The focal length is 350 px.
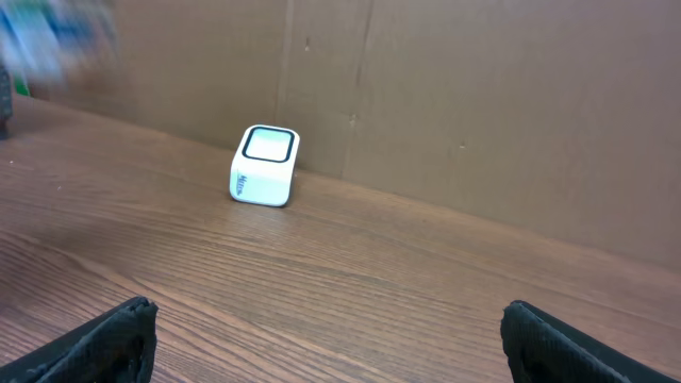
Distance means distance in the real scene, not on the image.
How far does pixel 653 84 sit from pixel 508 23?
0.215 m

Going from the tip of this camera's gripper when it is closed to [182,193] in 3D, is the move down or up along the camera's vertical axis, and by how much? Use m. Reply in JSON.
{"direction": "up", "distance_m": 0.030}

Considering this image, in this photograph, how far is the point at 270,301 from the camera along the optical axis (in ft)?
1.144

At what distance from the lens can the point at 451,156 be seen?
0.591 m

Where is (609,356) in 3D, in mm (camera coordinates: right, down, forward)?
(51, 31, 64)

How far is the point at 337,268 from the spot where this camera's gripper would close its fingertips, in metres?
0.325

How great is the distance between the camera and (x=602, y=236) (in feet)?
1.854

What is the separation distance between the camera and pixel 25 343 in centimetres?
26.7

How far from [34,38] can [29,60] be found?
18 millimetres

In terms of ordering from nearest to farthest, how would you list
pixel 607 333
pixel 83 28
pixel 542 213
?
1. pixel 83 28
2. pixel 607 333
3. pixel 542 213

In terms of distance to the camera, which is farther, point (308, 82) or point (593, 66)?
point (308, 82)

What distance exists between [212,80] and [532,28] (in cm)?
55.6

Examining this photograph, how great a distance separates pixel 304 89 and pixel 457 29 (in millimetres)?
269

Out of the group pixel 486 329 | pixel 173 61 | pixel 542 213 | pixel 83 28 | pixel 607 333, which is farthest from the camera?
pixel 173 61

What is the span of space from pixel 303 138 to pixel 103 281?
0.408 metres

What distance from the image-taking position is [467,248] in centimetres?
50.5

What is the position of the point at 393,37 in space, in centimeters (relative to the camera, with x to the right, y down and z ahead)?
(8.9, -24.3, 55.0)

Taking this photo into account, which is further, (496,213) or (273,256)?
(496,213)

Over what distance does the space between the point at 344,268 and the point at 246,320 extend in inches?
5.35

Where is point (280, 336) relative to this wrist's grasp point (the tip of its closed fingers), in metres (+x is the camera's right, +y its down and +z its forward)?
(-0.051, 0.098, 0.217)

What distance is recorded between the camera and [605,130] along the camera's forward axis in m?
0.511

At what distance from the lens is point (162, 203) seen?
1.577 ft

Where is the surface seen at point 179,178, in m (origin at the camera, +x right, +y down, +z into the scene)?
(-0.257, -0.019, 0.560)

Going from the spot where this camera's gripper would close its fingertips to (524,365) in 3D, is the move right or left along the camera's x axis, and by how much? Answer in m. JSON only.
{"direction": "right", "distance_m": 0.046}

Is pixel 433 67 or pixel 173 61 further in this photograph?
pixel 173 61

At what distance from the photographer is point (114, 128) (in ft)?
2.357

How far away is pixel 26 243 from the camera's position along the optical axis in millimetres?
367
